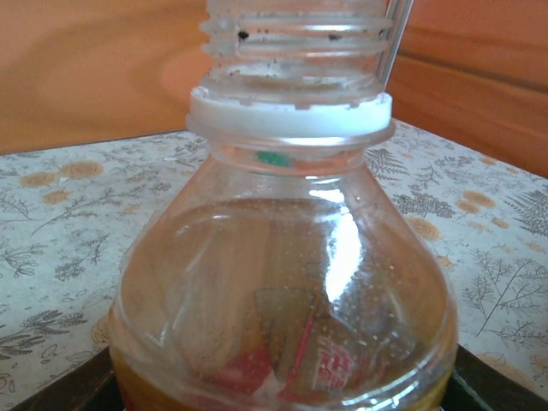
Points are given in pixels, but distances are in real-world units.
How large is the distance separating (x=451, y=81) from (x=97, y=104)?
62.7cm

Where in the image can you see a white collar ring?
[291,116]

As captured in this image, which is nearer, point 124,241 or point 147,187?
point 124,241

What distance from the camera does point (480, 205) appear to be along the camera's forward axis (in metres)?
0.420

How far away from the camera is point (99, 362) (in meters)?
0.062

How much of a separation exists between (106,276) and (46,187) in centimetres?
14.0

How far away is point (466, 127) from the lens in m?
0.646

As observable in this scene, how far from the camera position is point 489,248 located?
0.341 m

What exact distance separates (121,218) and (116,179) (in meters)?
0.071

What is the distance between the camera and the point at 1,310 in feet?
0.654

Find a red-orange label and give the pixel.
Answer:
(244, 372)

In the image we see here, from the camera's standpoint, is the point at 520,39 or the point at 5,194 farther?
the point at 520,39

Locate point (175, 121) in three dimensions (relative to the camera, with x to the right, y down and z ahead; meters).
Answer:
(-0.152, -0.128, 0.511)

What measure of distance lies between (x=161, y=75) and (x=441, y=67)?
0.535 metres

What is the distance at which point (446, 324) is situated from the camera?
0.770ft

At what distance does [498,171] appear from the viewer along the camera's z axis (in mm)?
535

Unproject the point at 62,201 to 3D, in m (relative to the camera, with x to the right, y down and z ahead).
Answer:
(-0.191, -0.003, 0.297)

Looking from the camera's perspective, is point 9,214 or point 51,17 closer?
point 9,214

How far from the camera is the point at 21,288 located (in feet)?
0.702
